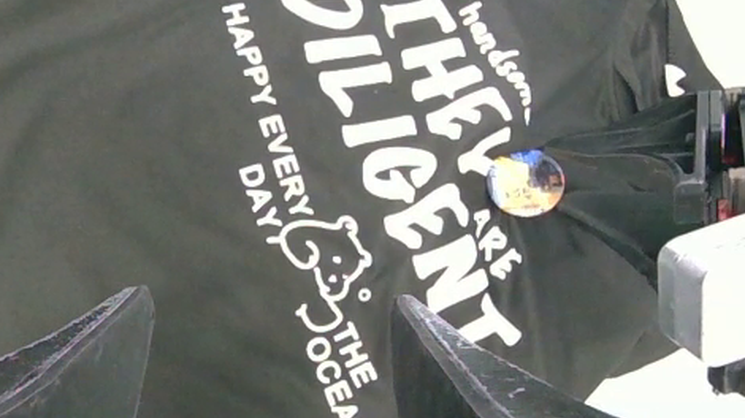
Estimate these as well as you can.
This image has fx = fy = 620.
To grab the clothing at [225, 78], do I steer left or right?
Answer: Left, judging by the image.
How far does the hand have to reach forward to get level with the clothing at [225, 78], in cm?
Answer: Roughly 18 centimeters.
